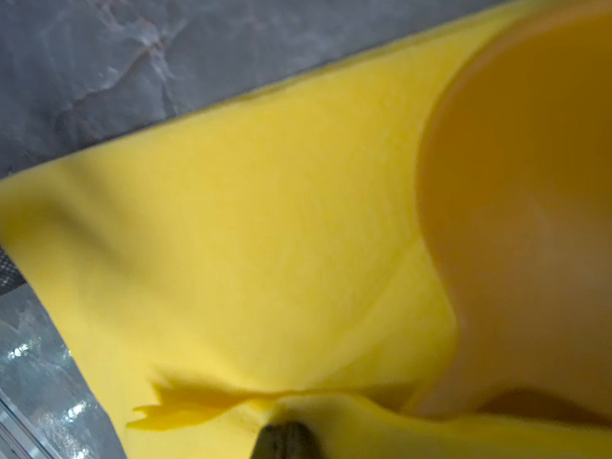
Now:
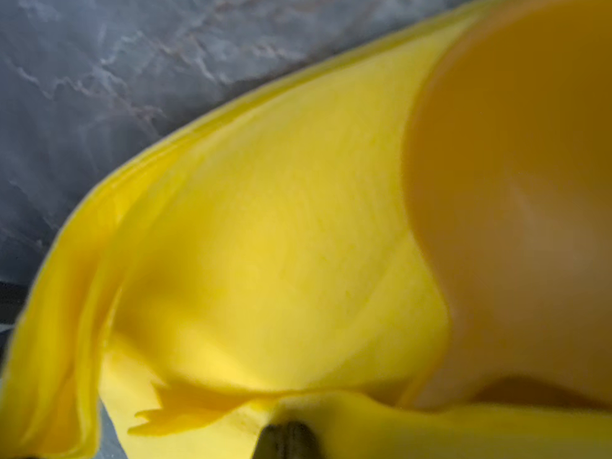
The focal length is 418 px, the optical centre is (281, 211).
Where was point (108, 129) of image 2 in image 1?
[69, 28]
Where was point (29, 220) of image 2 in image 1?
out of view
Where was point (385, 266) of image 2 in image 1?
moved
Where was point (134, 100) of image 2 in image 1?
out of view
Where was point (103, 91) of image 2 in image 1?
out of view
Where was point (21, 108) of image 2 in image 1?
out of view
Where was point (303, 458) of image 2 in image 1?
on the gripper
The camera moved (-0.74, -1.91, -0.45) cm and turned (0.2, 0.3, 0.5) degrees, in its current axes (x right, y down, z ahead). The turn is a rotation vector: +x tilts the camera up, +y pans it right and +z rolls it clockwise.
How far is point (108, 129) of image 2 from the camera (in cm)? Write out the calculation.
Same point in image 1: (69, 28)
Lens distortion: small, but non-square pixels can throw off triangulation
Estimated depth ≈ 9.5 cm
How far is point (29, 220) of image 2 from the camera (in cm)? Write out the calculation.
Same point in image 1: out of view, so can't triangulate
Estimated depth ≈ 13.2 cm
